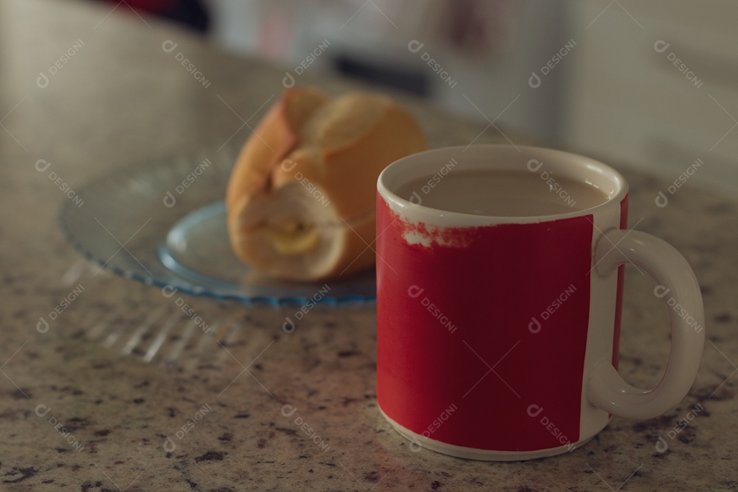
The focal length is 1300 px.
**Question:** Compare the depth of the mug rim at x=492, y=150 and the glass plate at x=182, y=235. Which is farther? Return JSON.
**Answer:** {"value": "glass plate"}

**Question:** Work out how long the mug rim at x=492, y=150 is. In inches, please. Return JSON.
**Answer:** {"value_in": 3.4}

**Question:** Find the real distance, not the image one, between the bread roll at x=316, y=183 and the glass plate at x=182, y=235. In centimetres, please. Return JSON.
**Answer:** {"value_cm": 8.5}

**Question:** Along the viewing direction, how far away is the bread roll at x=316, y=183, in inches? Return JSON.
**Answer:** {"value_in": 22.0}

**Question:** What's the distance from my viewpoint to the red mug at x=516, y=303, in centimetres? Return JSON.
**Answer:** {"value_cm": 43.2}

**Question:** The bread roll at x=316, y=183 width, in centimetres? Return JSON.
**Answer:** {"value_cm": 6.7}

